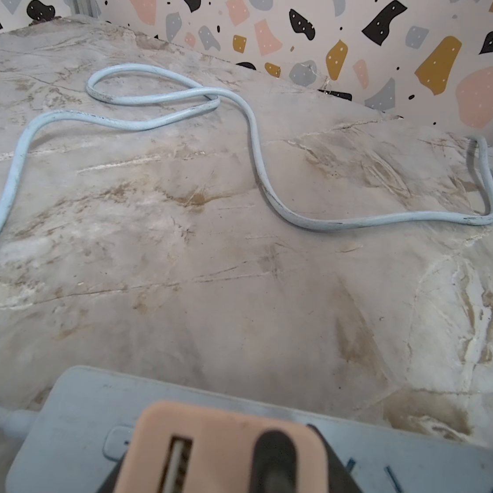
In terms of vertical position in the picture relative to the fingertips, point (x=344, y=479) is further down.
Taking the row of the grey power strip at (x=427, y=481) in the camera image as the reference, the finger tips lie above it.
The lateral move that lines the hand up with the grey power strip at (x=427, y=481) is 2.4 inches right.
